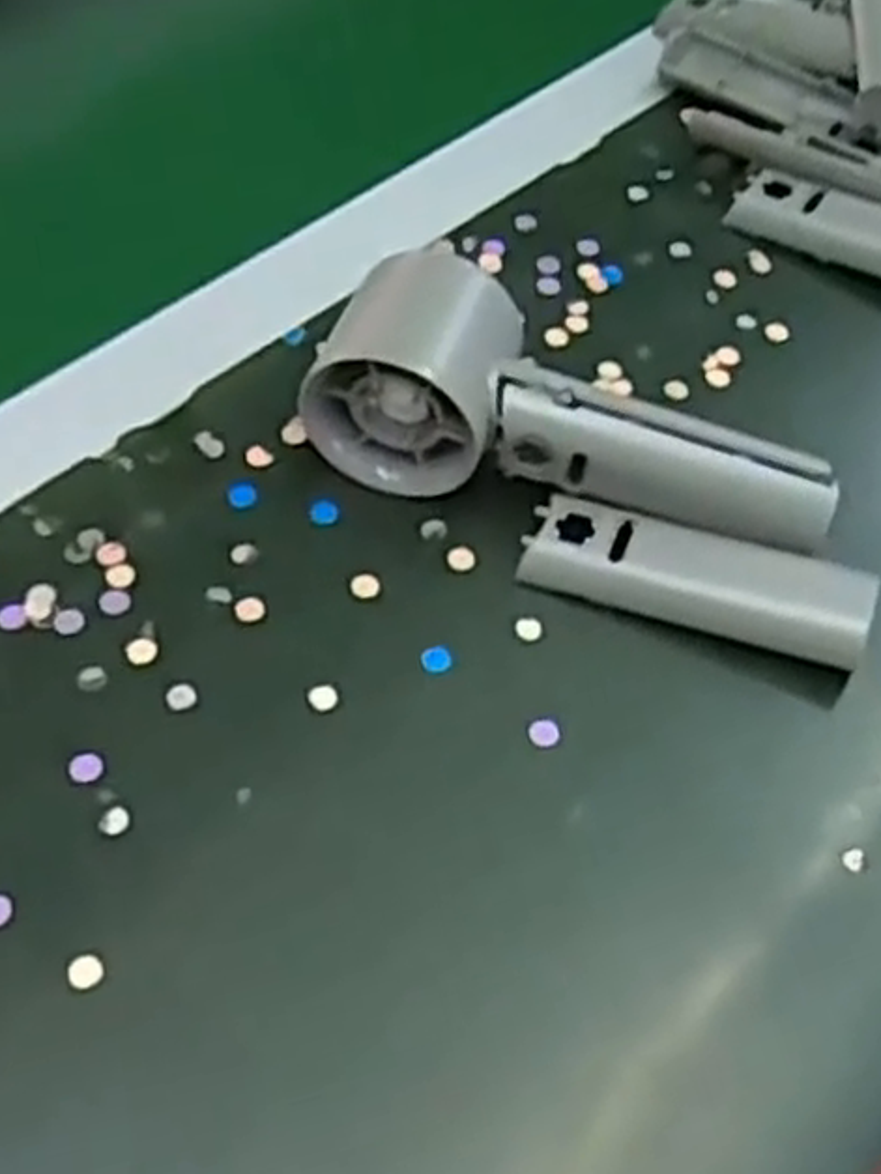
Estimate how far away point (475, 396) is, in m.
0.387
